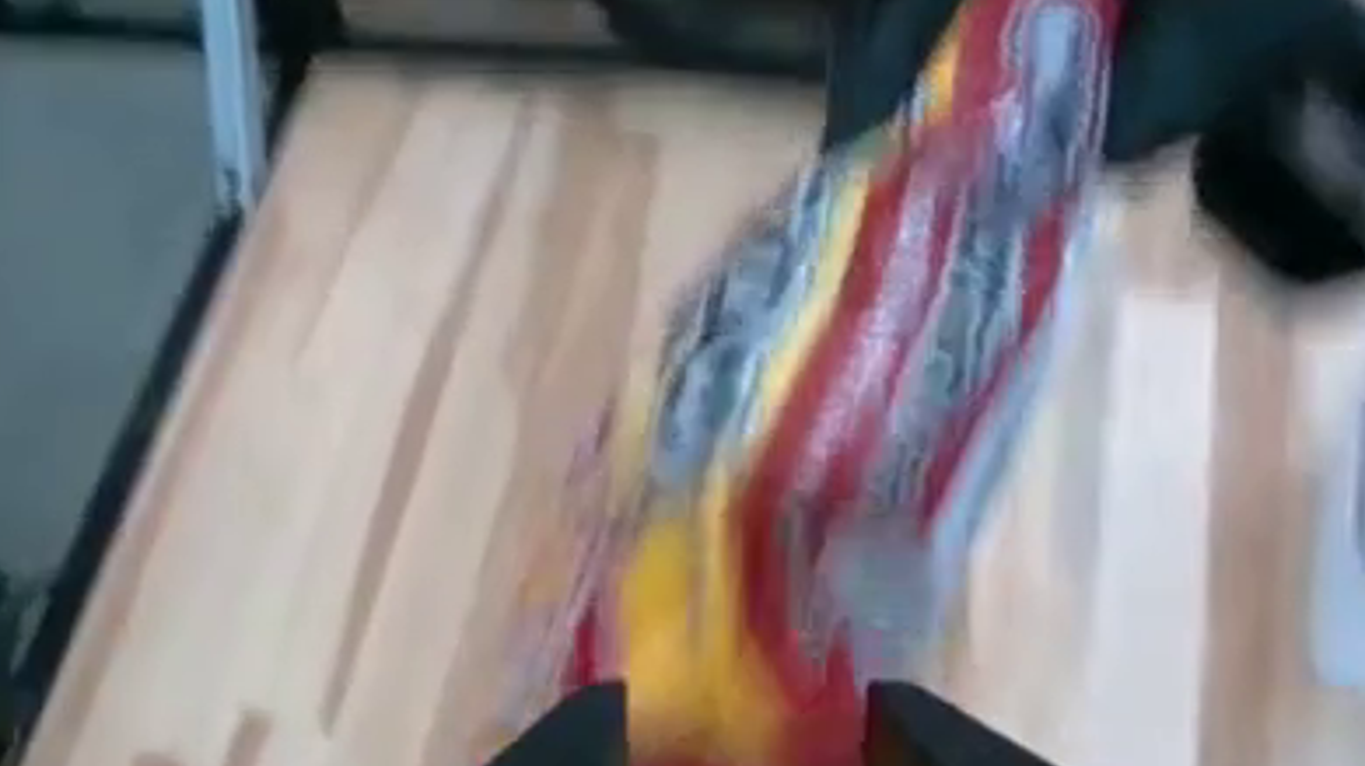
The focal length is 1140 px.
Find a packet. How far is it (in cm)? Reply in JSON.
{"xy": [813, 431], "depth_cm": 12.9}
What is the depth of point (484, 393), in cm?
55.6
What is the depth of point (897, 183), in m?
0.14
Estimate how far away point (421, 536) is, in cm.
52.9
